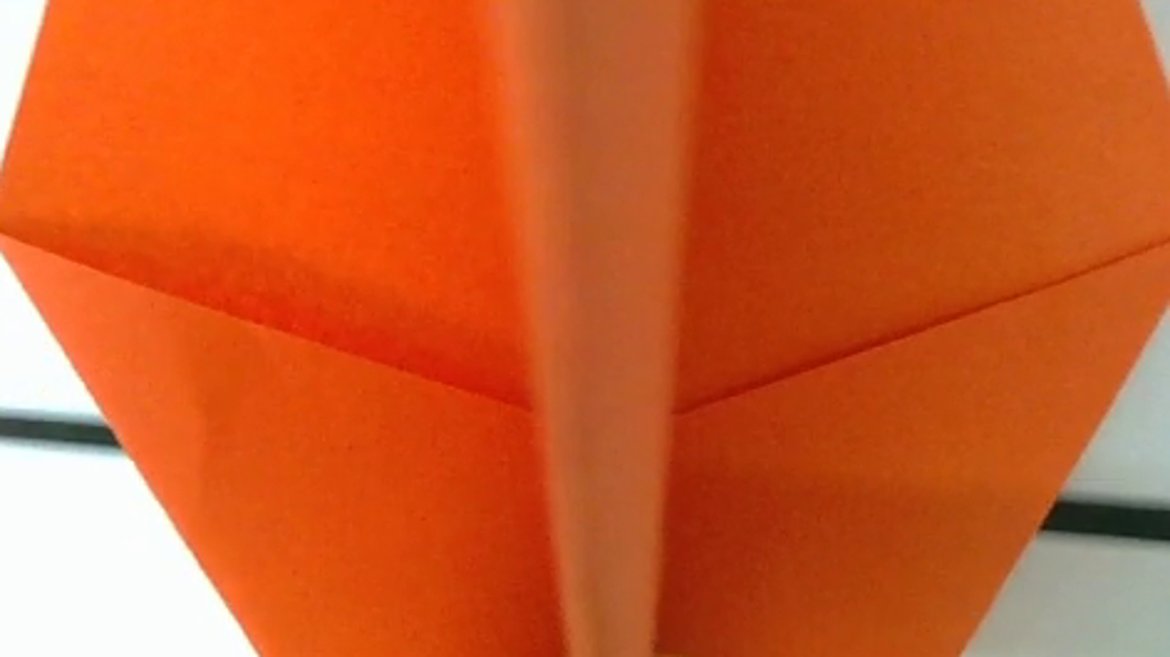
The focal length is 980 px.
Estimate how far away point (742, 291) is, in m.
0.08
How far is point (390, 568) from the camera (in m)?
0.09
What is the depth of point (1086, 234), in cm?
7.8
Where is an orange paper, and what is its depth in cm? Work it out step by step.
Pixel: (514, 117)
Edges: (53, 327), (1151, 327)
Size in the image = 1151 - 53 = 1098 px
Real size ≈ 9.4 cm
Depth = focal length × real size / size in the image = 980 × 9.4 / 1098 = 8.4 cm
